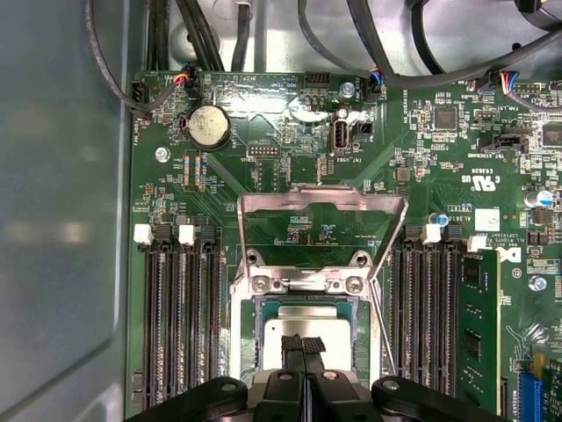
Measured point to point, the surface at 188,321 and the surface at 382,267 are ten centimetres apart.
Measured point to point, the surface at 375,376 and the surface at 33,93 are nineteen centimetres apart.
Measured point to point, the surface at 330,174 and the surface at 45,152 are twelve centimetres apart.
The surface at 330,174 is at a depth of eighteen centimetres.
Relative to the camera, the surface at 188,321 sits at a depth of seventeen centimetres.
How much farther the surface at 382,267 is than the surface at 33,93 from the camera: seven centimetres.
